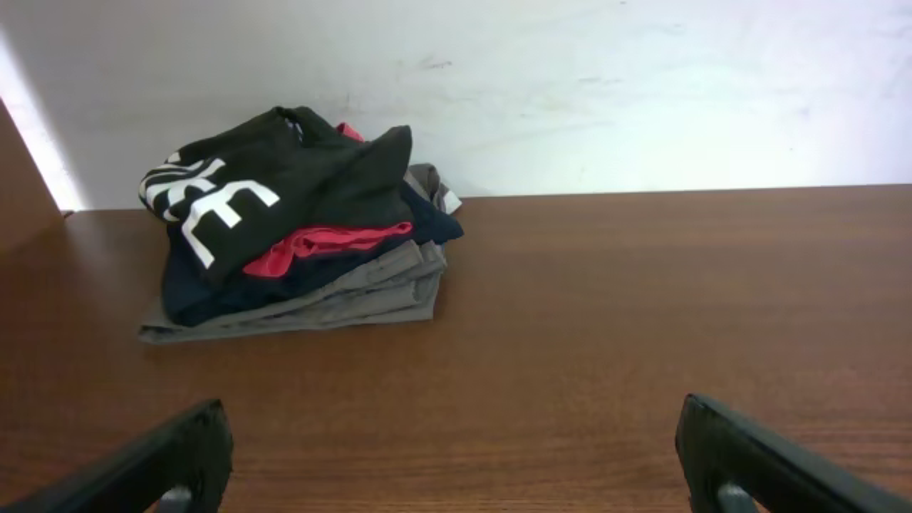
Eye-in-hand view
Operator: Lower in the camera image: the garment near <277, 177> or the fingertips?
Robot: the fingertips
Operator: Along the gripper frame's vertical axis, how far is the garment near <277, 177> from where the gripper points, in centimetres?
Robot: down by 3.8 cm
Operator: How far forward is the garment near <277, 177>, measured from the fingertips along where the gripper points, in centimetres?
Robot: 30.9 cm
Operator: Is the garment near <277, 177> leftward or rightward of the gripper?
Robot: left
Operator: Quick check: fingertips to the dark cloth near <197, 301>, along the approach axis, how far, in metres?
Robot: 0.249 m
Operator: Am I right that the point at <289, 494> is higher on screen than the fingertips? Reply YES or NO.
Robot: NO
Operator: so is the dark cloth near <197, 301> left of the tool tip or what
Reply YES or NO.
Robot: YES
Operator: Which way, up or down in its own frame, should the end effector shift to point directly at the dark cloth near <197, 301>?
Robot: down
